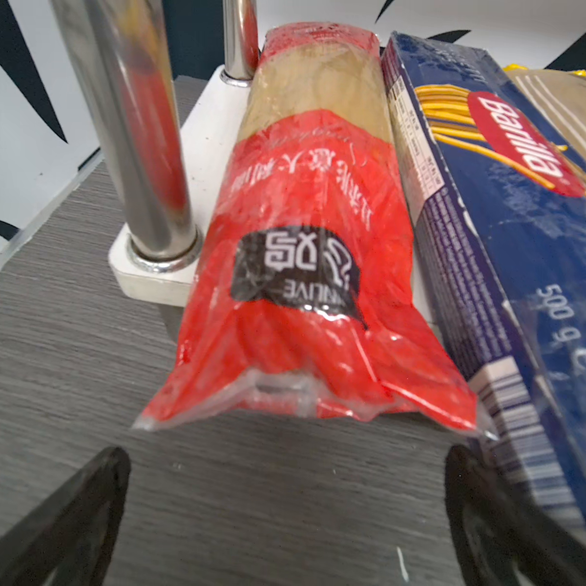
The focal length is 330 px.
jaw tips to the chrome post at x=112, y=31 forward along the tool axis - 3.0 cm.
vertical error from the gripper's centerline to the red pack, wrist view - Up: 4.3 cm.
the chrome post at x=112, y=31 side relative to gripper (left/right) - Left.
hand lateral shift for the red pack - Right: 0.7 cm.
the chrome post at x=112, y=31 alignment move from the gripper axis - Left: 3.9 cm and up: 10.3 cm.
